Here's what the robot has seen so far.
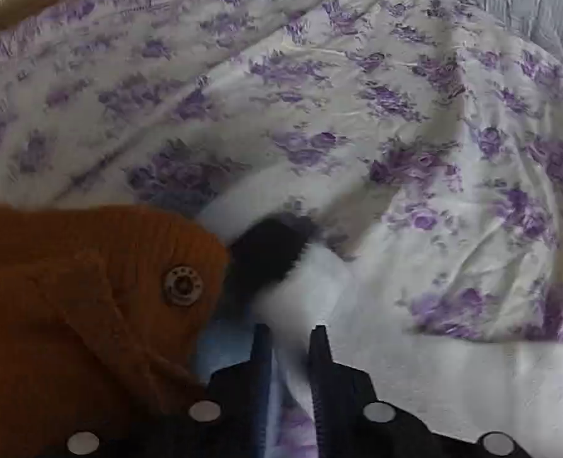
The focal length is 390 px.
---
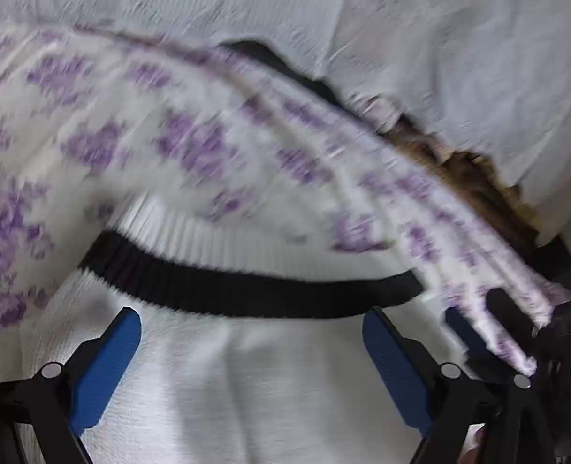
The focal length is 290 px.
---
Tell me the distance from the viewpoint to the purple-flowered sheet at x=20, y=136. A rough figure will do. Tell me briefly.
Somewhere near 127 mm.
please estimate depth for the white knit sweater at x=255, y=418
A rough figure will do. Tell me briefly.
119 mm.
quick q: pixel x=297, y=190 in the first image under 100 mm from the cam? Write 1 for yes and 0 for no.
0
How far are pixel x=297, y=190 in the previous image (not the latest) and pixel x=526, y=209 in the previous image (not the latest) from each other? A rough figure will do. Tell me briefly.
Somewhere around 157 mm.
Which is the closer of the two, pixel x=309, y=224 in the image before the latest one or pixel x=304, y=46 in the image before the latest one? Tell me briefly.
Closer: pixel x=309, y=224 in the image before the latest one
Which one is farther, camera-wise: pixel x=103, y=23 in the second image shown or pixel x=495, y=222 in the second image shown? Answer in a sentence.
Pixel x=495, y=222 in the second image shown lies farther out.
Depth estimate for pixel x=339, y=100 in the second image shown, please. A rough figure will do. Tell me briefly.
Somewhere near 413 mm.
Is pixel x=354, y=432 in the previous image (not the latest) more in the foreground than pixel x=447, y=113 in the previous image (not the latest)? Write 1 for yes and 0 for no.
1
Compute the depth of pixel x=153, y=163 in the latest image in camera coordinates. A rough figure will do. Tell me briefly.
178 mm from the camera.
